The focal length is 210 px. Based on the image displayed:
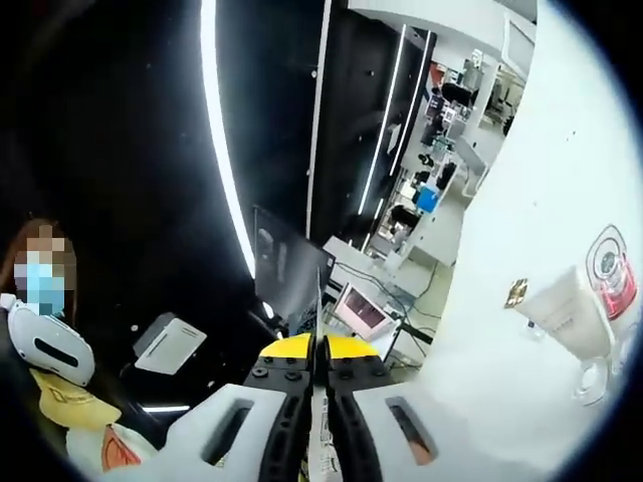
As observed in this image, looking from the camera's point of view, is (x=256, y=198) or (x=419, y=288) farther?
(x=419, y=288)

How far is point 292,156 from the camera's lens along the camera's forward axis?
275.8cm

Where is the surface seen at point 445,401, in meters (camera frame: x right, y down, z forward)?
(0.273, 0.343, 0.296)

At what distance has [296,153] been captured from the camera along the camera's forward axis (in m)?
2.776

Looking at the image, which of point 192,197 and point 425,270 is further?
point 425,270

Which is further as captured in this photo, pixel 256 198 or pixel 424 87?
pixel 424 87

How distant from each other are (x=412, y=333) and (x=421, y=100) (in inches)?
243.07

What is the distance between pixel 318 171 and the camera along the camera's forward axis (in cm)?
345.4

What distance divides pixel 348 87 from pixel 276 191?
6.910ft

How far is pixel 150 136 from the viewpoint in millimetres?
1190

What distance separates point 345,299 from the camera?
872mm

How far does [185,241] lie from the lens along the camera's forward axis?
206.0 cm

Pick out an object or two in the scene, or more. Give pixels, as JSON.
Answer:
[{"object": "red-lidded jar", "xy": [611, 272]}, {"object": "gold square", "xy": [517, 292]}, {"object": "plush toy", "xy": [44, 364]}, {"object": "white tube", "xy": [565, 308]}]

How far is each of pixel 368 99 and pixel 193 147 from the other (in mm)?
3343

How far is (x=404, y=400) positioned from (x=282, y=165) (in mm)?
2906

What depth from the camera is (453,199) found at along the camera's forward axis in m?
2.355

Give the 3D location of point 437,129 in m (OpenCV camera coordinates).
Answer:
(2.861, -2.711, 3.990)

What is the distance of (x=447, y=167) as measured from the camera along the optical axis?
2108mm
